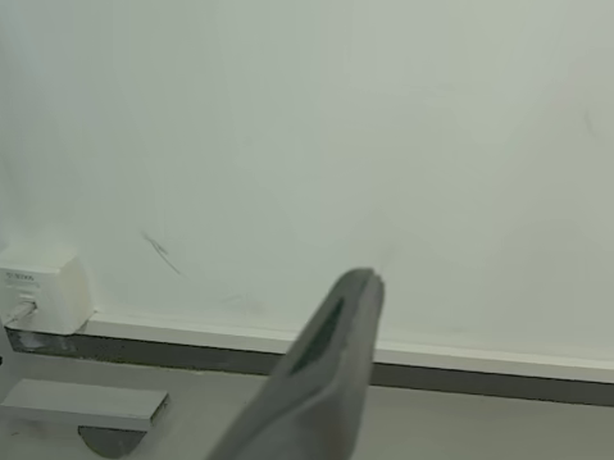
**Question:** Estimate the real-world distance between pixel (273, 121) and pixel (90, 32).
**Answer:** Around 7.6 inches

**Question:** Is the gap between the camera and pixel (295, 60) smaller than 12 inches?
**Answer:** Nope

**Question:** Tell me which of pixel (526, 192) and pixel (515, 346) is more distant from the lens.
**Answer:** Pixel (515, 346)

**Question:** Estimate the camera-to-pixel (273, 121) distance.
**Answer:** Around 26.7 inches

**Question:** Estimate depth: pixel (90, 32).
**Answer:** Around 27.4 inches

